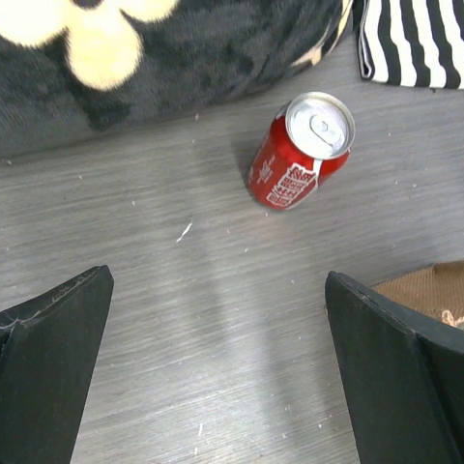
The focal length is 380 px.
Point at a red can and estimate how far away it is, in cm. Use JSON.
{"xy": [307, 140], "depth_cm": 27.3}
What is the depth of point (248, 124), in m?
0.398
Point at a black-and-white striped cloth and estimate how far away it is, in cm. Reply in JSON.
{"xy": [437, 43], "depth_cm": 45.2}
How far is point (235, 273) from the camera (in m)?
0.359
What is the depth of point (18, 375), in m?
0.081
